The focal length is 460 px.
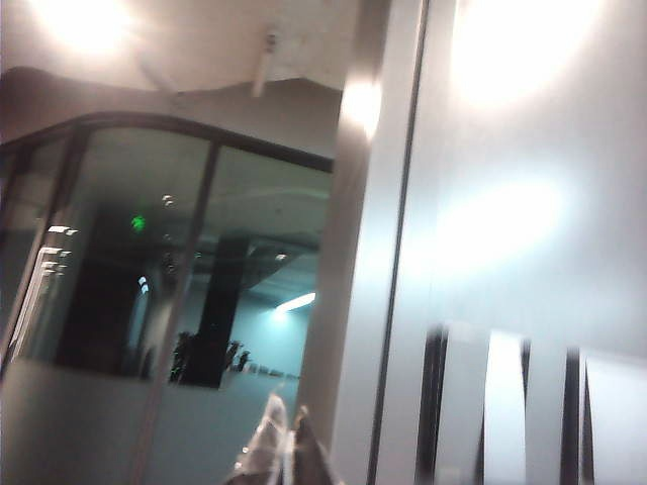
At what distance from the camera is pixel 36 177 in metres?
2.798

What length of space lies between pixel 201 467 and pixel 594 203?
2.559 meters

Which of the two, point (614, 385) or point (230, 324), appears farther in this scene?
point (230, 324)

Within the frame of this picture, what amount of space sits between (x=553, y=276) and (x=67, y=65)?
2646 millimetres

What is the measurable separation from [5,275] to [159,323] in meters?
0.891

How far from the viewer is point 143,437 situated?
2.456 m

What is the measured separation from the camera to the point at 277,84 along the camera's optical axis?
2.239 meters

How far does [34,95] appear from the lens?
8.659 ft

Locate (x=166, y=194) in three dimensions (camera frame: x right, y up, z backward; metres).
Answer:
(-1.054, 0.313, -2.926)

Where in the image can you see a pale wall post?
(349,302)

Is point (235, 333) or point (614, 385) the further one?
point (235, 333)

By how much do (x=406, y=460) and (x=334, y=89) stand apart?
2.154m

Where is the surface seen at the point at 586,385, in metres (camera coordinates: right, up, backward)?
(0.165, -0.092, -0.298)

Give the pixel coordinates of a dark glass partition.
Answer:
[151, 262]

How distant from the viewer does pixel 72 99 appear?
8.686 feet

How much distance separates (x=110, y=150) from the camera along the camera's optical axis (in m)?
2.877

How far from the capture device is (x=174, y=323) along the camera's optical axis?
274.8 centimetres

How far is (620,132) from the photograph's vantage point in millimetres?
371
